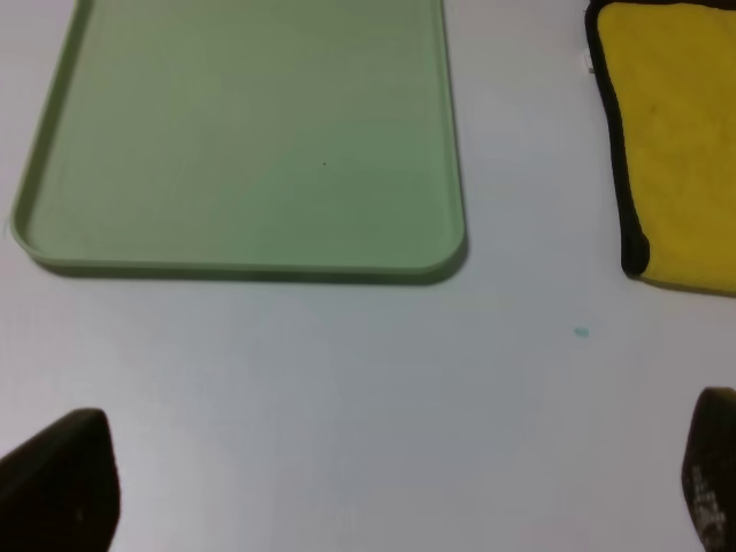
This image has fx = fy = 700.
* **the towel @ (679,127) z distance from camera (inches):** 19.3
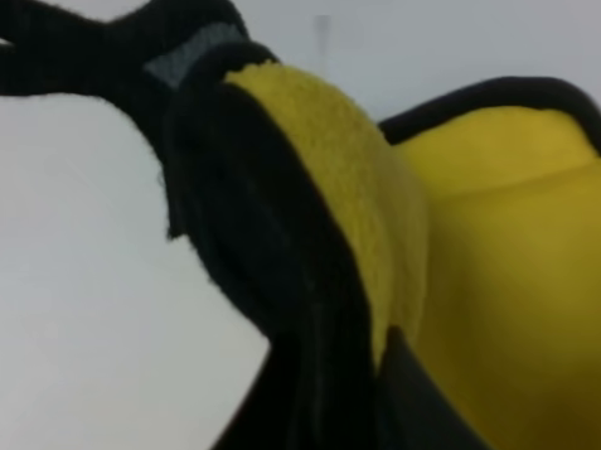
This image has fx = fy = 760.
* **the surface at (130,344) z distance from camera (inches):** 10.4
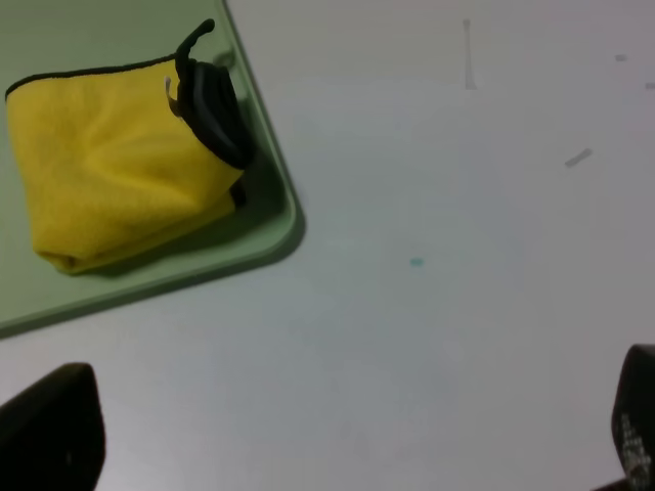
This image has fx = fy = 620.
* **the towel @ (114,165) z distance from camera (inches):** 14.9
